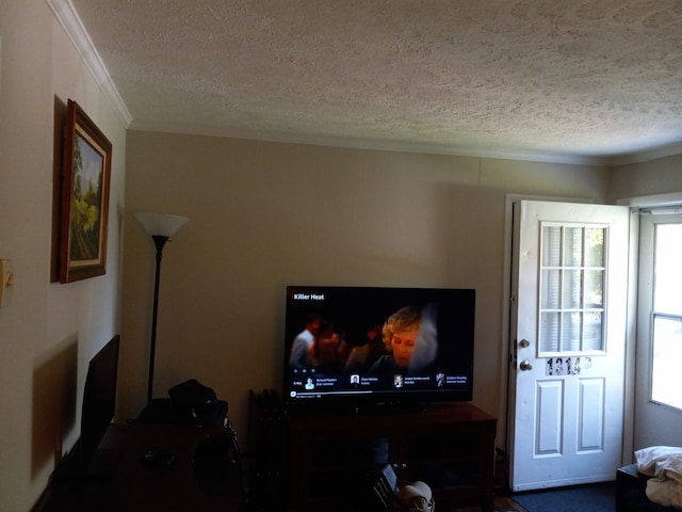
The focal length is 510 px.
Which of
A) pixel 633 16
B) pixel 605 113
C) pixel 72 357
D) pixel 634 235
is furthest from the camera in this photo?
pixel 634 235

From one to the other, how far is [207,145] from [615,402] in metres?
3.43

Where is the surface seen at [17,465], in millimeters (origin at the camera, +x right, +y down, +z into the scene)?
(-882, 571, 1388)

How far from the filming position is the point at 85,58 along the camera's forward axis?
2.01 meters

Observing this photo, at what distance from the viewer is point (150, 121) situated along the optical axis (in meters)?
3.16

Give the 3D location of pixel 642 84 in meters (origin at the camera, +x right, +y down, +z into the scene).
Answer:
(1.33, -0.75, 2.24)

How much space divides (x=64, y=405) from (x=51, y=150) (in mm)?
926

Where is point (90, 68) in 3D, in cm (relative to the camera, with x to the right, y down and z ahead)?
(-103, -77, 210)

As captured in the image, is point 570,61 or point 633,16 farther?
point 570,61

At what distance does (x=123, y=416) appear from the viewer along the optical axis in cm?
318

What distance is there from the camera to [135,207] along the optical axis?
3.19 metres

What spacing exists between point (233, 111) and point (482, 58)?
1.46 metres

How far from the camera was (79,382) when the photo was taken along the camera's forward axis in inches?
83.2

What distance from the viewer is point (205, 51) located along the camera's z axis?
79.9 inches

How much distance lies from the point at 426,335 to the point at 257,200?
1.43 metres

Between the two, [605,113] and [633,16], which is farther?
[605,113]

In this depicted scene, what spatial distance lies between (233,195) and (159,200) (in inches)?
18.3

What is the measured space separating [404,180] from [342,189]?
0.46m

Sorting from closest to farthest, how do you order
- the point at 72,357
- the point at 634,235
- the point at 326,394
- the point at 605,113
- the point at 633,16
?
the point at 633,16 → the point at 72,357 → the point at 605,113 → the point at 326,394 → the point at 634,235

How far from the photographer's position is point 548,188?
152 inches

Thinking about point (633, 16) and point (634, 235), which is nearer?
point (633, 16)

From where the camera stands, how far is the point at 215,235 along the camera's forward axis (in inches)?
130

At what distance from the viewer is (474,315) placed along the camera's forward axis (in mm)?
3479
